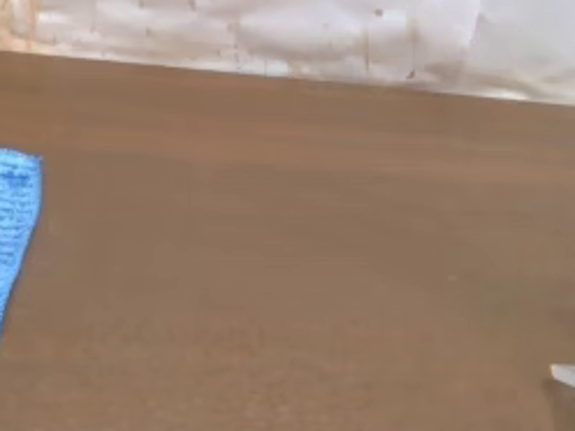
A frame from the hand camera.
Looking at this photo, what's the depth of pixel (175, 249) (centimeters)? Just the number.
41.0
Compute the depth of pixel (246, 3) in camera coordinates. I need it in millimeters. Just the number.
595
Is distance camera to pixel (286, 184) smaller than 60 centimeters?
Yes
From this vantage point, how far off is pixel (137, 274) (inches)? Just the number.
15.2
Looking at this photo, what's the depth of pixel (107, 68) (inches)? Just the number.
22.9
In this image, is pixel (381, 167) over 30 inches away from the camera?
No
